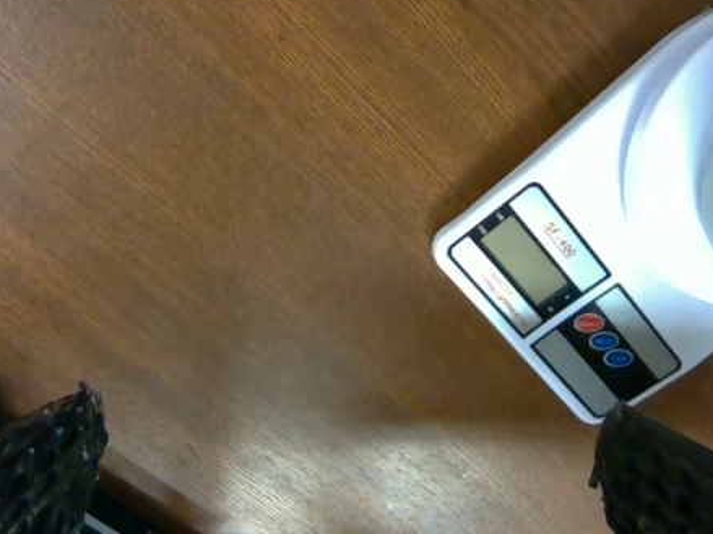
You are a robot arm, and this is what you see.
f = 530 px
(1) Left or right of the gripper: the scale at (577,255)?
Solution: right
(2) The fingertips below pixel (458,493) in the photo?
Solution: no
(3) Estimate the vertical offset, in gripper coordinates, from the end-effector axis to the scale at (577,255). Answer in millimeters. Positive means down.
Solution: 50
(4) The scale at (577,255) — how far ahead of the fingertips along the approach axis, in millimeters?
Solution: 164
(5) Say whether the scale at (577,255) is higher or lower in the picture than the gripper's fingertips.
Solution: higher
